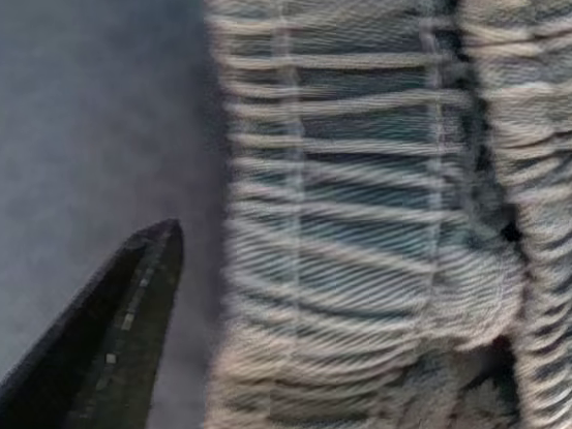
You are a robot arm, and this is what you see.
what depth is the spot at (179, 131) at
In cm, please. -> 15.0cm.
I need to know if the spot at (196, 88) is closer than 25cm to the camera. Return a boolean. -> True
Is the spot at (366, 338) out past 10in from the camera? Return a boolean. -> False
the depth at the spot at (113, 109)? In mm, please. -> I'd say 146mm.
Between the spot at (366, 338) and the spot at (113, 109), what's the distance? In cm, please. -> roughly 7.3cm
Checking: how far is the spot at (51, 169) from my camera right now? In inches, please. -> That's 5.7in.
